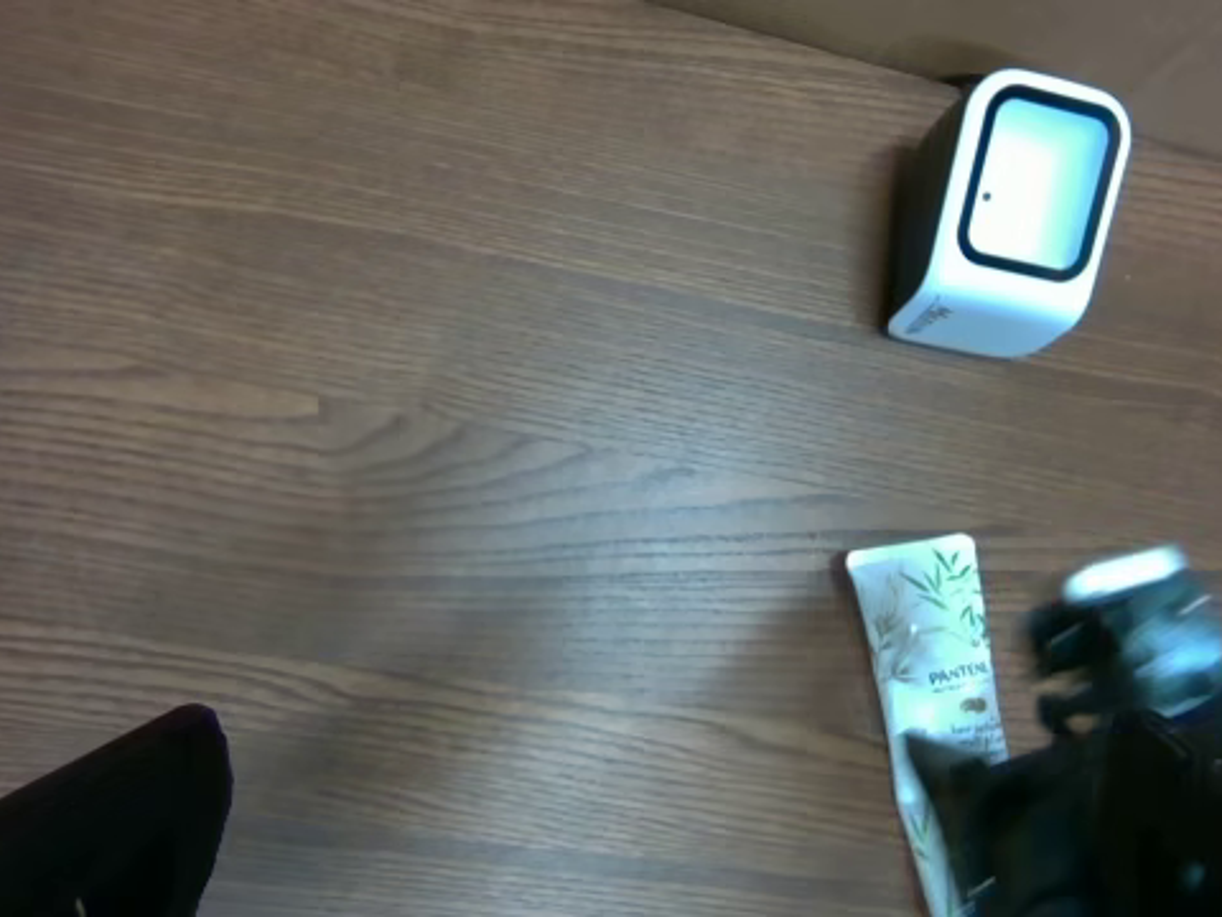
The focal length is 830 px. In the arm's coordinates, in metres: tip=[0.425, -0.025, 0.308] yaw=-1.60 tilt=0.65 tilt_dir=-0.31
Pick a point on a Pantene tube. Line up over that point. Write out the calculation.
Pantene tube: at (917, 584)
Going straight down, the gripper lands at: (511, 631)
Offset right in the picture ≈ 0.212 m
Offset up in the picture ≈ 0.026 m
Picture right, in the arm's axes = (cos(yaw), sin(yaw)) = (cos(-1.60), sin(-1.60)) = (-0.029, -1.000)
Picture up, in the arm's axes = (-sin(yaw), cos(yaw)) = (1.000, -0.029)
Move = offset right * picture right + offset up * picture up = 0.212 * (-0.029, -1.000) + 0.026 * (1.000, -0.029) = (0.020, -0.213) m
New position = tip + move = (0.425, -0.025) + (0.020, -0.213) = (0.445, -0.238) m
Distance to move = sqrt(0.020^2 + (-0.213)^2) = 0.214 m
Lined up already (within 0.02 m)? 0.214 >= 0.02, so no
